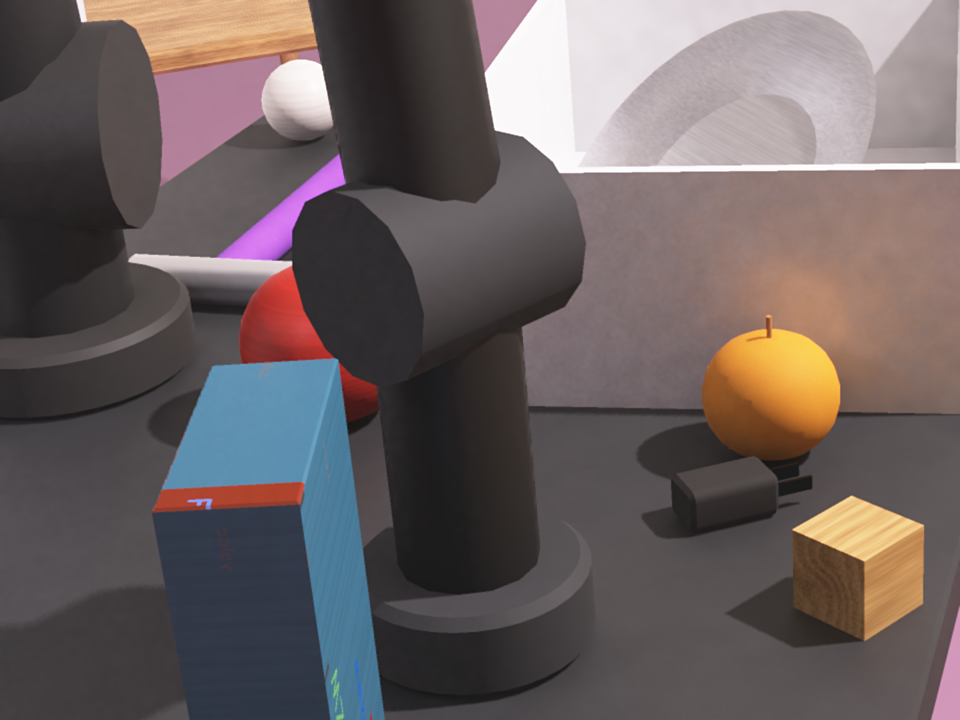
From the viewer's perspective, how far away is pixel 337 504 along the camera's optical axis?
0.552m

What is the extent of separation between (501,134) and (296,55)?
84.46 inches

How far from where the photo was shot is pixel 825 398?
0.809m

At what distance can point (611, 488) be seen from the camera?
82.4cm

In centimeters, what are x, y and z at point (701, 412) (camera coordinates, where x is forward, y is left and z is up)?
(88.4, -10.5, -2.5)

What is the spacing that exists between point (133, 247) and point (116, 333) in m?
0.224

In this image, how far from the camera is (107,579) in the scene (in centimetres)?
79.0

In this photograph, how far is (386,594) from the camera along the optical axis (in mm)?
693

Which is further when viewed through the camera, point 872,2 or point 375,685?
point 872,2

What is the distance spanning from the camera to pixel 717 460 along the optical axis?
2.754 feet

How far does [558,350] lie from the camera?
0.890m

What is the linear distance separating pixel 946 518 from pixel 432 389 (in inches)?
9.87

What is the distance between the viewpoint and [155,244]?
115.9cm

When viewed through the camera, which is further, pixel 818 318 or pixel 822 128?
pixel 822 128

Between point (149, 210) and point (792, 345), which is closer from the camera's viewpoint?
point (792, 345)

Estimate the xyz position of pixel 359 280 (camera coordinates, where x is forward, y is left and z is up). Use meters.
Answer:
(0.634, 0.041, 0.027)

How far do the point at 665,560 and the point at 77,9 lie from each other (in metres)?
0.404
